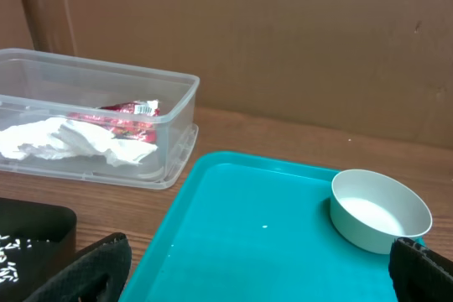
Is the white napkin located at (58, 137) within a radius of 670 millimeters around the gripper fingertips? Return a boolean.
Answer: True
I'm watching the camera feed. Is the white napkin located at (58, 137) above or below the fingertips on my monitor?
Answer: Above
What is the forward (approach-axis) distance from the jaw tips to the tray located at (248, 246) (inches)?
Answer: 6.0
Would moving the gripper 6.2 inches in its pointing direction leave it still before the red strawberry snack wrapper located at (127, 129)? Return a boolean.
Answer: True
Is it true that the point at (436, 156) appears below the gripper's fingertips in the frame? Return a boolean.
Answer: False
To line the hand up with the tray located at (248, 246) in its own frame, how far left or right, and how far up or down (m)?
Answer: 0.014 to the left, 0.153 down
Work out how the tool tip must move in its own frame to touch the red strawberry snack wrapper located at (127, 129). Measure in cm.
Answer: 15.8 to the left, 4.5 down, 22.9 forward
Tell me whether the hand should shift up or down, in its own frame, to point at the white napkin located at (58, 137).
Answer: down
